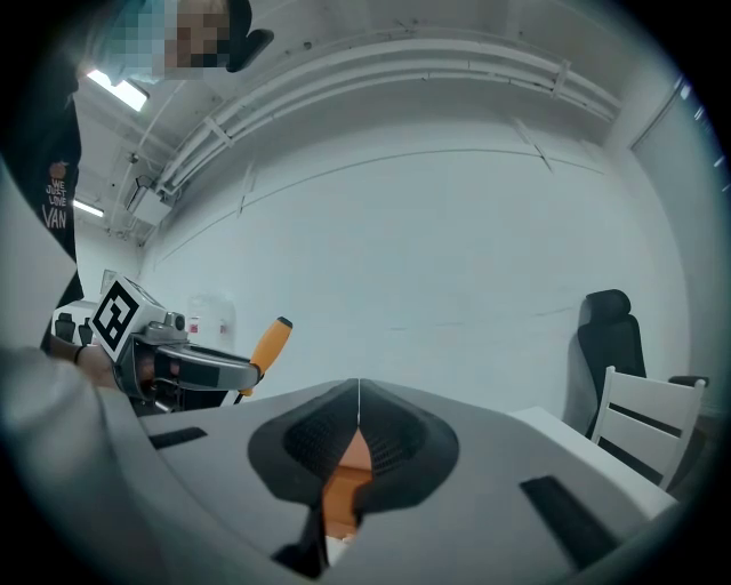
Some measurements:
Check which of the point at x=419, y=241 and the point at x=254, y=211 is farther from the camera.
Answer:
the point at x=254, y=211
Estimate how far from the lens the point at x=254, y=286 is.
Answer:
1082 millimetres
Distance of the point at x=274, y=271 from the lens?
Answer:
1051 millimetres
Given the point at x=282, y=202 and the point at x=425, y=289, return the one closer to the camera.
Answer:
the point at x=425, y=289
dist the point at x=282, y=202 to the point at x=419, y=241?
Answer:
1052 millimetres
